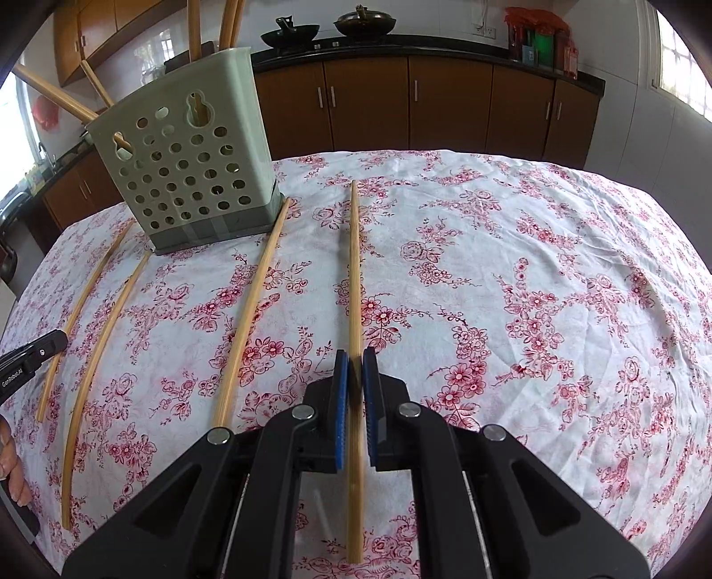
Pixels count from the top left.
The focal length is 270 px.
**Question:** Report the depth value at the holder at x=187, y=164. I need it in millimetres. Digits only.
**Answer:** 153

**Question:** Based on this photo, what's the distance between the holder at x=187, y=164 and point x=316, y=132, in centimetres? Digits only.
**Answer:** 124.0

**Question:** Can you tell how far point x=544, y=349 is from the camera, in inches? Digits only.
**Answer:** 4.9

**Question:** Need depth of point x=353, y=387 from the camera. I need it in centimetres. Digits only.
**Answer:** 11.9

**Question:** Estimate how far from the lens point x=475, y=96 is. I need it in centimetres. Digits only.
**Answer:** 98.8

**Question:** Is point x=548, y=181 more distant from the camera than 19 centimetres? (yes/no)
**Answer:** yes

